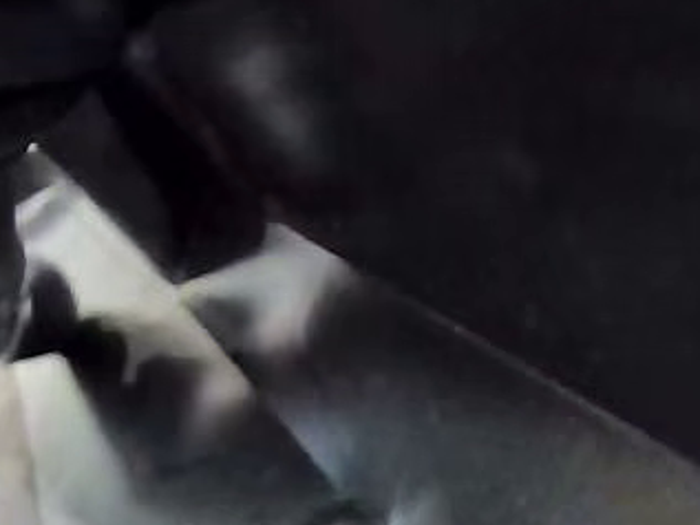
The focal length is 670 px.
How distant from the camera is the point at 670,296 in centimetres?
6.7

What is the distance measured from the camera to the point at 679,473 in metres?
0.074

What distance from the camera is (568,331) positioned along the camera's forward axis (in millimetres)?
77

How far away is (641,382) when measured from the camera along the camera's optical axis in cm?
7.4

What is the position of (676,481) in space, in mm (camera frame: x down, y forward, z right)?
(22, 73, 33)

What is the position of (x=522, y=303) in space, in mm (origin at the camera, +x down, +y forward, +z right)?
(5, 80, 20)

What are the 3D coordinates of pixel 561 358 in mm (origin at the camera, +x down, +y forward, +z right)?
(11, 80, 24)

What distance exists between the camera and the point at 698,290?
6.3 centimetres

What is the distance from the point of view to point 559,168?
0.067m

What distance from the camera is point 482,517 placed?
0.081 m

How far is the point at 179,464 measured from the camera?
0.317 ft

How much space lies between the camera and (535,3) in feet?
0.200
